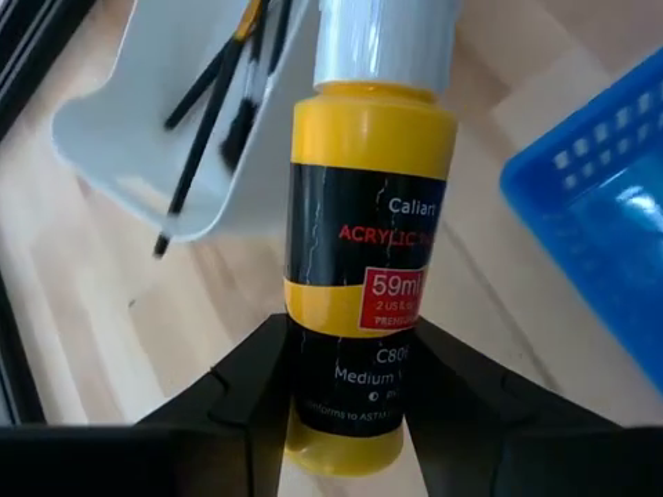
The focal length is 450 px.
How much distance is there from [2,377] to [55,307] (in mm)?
83

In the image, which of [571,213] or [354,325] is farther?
[571,213]

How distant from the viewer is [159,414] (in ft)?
0.20

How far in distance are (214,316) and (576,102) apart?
8.79 inches

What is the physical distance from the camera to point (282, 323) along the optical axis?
96 mm

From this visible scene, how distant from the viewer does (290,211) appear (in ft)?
0.29

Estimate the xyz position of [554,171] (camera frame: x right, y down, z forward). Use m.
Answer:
(0.079, -0.027, 0.162)

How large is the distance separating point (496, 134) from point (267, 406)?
0.591 feet

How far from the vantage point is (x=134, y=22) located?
0.25 meters

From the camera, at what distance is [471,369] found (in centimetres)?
7.6

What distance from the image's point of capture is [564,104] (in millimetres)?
196

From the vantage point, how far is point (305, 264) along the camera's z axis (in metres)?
0.09

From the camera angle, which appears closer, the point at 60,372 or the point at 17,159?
the point at 60,372

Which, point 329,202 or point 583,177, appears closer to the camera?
point 329,202

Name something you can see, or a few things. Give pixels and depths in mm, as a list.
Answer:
- white tray (158, 124): 284 mm
- yellow paint bottle (370, 236): 80 mm

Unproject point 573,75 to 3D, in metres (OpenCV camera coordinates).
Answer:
(0.102, -0.073, 0.195)

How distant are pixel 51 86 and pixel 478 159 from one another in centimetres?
36.6

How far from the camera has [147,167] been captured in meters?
0.27
